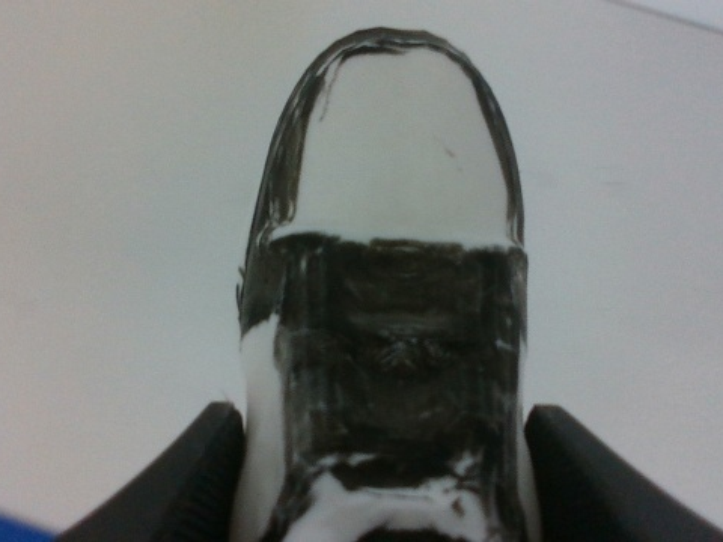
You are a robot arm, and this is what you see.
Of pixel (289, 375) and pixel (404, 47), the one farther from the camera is pixel (404, 47).
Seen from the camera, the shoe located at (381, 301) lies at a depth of 9cm.
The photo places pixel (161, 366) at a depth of 29cm.
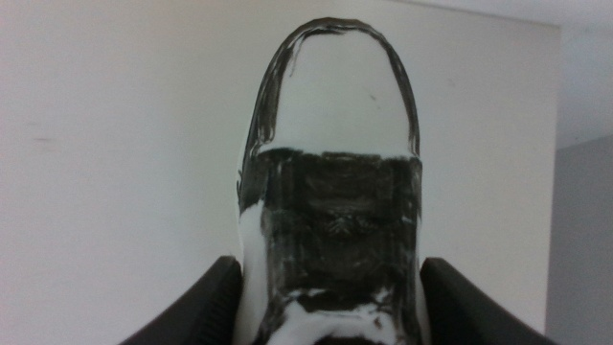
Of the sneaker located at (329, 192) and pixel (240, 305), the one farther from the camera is pixel (240, 305).
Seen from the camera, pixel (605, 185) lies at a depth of 34cm.
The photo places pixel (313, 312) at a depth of 8cm.
